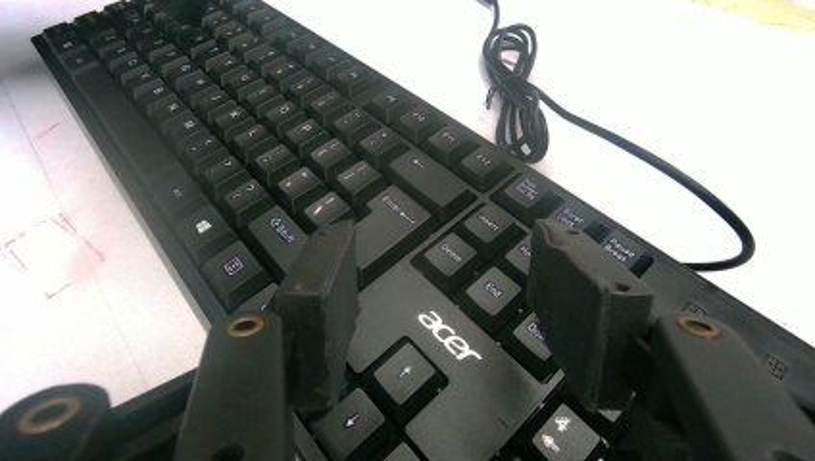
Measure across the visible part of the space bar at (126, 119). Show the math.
True span ≈ 1.7 cm
Opposite edges: (108, 133), (138, 111)
Apparent span = sqrt((138 - 108)^2 + (133 - 111)^2) = 37 px
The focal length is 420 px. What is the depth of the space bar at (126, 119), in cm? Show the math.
Distance from the camera = focal length * true span / apparent span = 420 * 1.7 / 37 = 19.3 cm
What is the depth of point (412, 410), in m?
0.12
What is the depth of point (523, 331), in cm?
12.4
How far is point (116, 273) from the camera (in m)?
0.17
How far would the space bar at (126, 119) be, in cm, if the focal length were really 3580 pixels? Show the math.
Distance from the camera = focal length * true span / apparent span = 3580 * 1.7 / 37 = 164.5 cm
